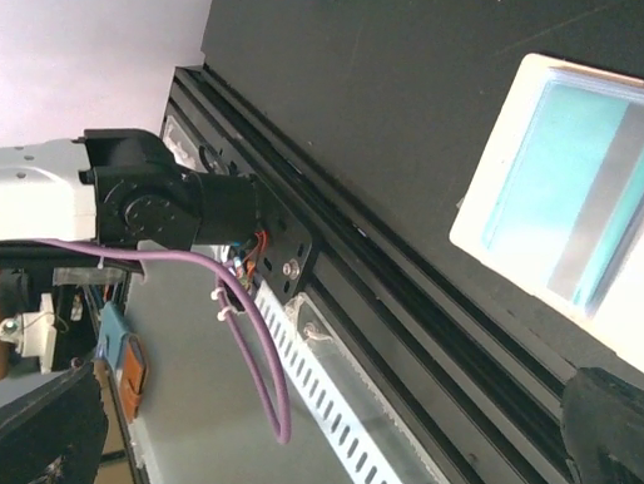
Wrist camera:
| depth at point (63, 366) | 1.305 m |
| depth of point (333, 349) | 0.358 m |
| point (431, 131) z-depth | 0.293 m |
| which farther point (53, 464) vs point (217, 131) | point (217, 131) |
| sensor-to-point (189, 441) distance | 0.577 m |
